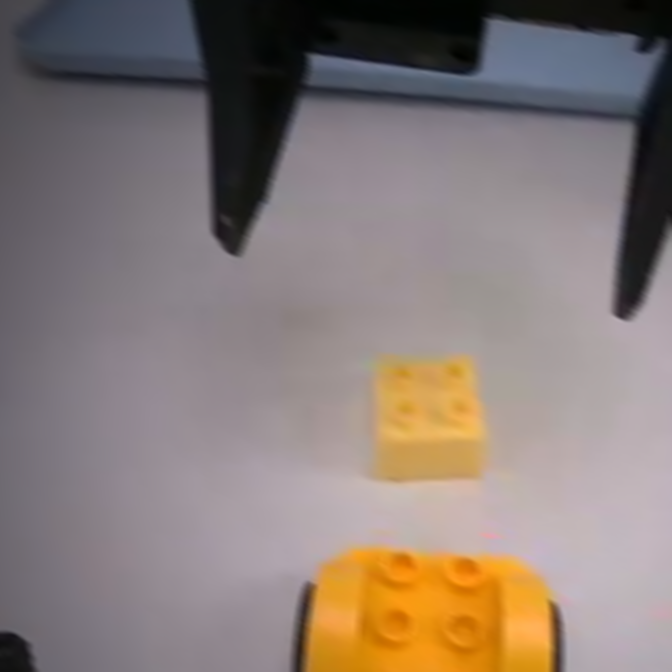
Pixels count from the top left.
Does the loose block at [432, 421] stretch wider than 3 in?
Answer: No
